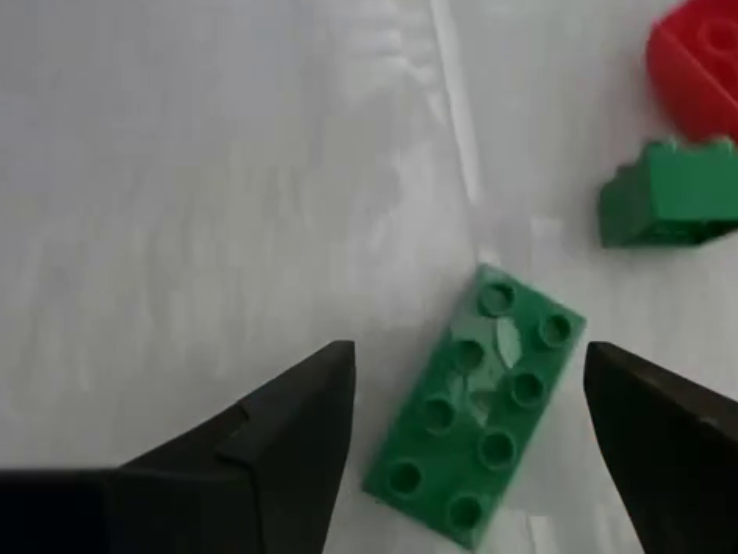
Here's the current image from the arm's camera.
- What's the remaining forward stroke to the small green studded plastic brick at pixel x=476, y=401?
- 1.2 cm
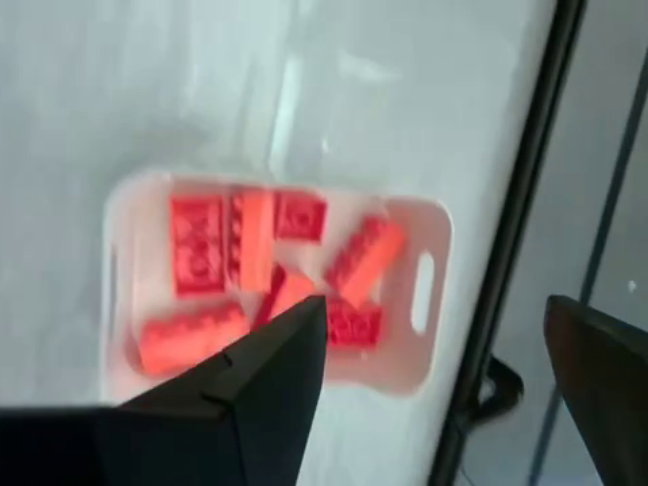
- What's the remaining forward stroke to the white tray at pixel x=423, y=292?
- 20.4 cm
